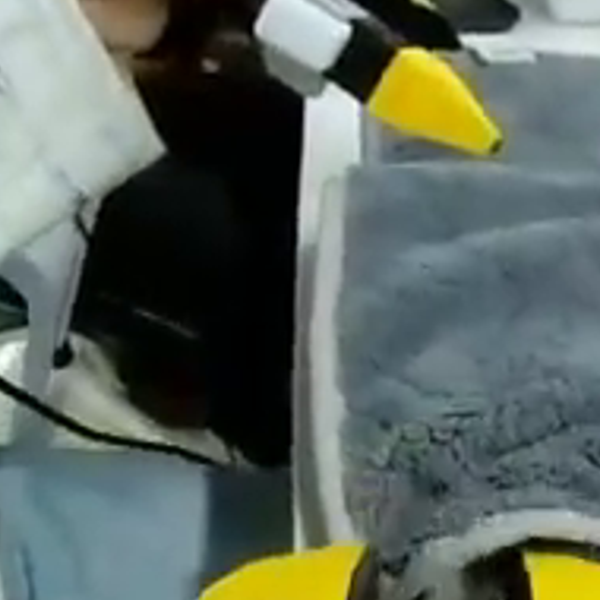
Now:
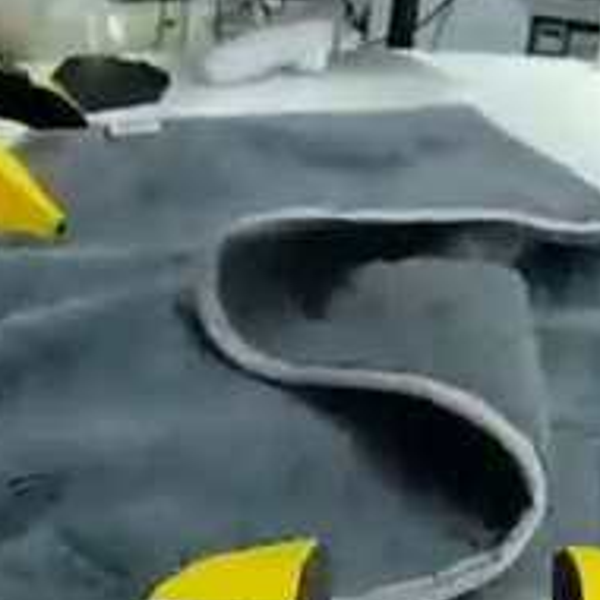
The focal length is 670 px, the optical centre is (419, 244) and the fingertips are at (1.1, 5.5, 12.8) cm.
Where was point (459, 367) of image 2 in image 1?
out of view
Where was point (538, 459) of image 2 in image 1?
out of view
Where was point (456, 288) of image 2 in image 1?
out of view
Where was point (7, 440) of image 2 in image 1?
[495, 356]
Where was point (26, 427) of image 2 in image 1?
[513, 348]
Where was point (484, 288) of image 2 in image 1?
out of view
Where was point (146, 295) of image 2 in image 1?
out of view
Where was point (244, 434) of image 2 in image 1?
out of view
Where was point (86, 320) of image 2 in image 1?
[557, 243]
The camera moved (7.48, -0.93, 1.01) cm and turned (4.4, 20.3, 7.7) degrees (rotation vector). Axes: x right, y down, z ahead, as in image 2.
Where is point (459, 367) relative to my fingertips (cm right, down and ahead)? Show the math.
In image 1: out of view, so can't triangulate
Depth by eye ≈ 17.2 cm
Right of the camera = (x − centre x) × depth / focal length = (459 − 419) × 17.2 / 670 = 1.0 cm
Down from the camera = (y − centre y) × depth / focal length = (367 − 244) × 17.2 / 670 = 3.2 cm
Offset = (right, down, depth) − fingertips = (1.0, 3.2, 17.2) − (1.1, 5.5, 12.8) = (-0.1, -2.3, 4.4) cm
Between the fingers? no
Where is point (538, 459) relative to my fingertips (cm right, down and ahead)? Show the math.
In image 1: out of view, so can't triangulate
Depth by eye ≈ 14.6 cm
Right of the camera ≈ 2.7 cm
Down from the camera ≈ 4.9 cm
Offset = (right, down, depth) − fingertips = (2.7, 4.9, 14.6) − (1.1, 5.5, 12.8) = (1.6, -0.6, 1.8) cm
Between the fingers? no
